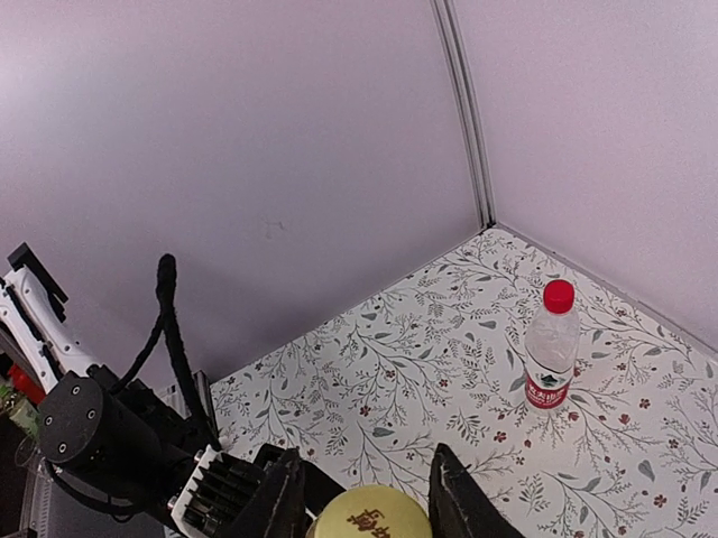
### To push the labelled bottle at <554, 330> toward the yellow cap at <370, 510>, should I put my hand on the left or right side of the labelled bottle at <554, 330>, as seen from the camera?
Right.

### Does `assert z(the labelled bottle at <554, 330>) >= z(the yellow cap at <370, 510>)` pass, with z the distance along the camera's optical axis?
Yes.

### Of the two ends of the x-interval covering the red cap at <559, 294> and the yellow cap at <370, 510>, which, right or left, is set by the red cap at <559, 294>?
Right.

### Trimming the image from the top edge downward, which of the red cap at <559, 294> or the yellow cap at <370, 510> stays visible longer?
The yellow cap.

### Would shifting the gripper to the right, as the camera sees it, shrink its sideways misalignment with the red cap at <559, 294>?
Yes.

### Is the right half of the image free of the labelled bottle at <554, 330>?
No.

